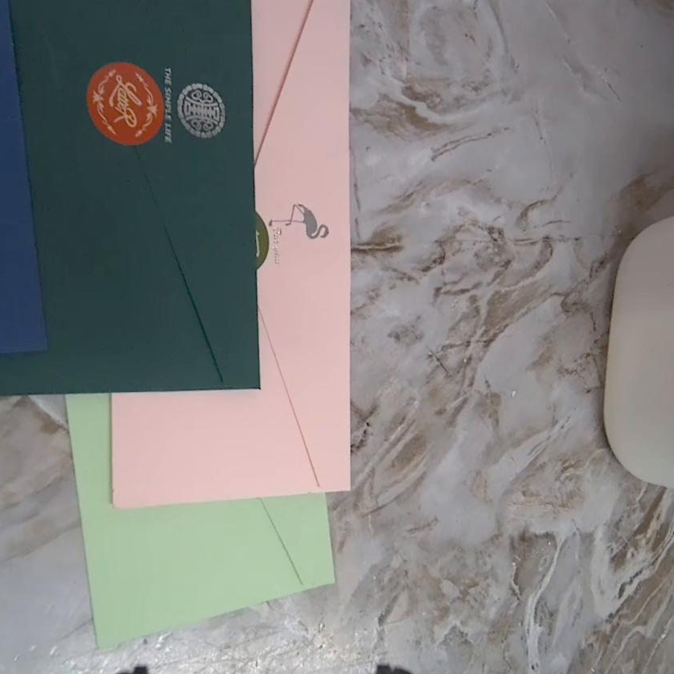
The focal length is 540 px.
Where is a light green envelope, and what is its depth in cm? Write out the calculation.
Location: (207, 565)
Opposite edges: (81, 523), (316, 493)
Size in the image = √((316 - 81)² + (523 - 493)²) = 237 px
Actual size ≈ 10.4 cm
Distance from the camera = focal length · actual size / size in the image = 540 · 10.4 / 237 = 23.7 cm
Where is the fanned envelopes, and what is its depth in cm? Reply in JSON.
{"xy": [129, 182], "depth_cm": 22.2}
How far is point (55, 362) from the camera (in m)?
0.214
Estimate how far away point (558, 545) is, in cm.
30.8
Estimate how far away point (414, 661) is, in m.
0.275
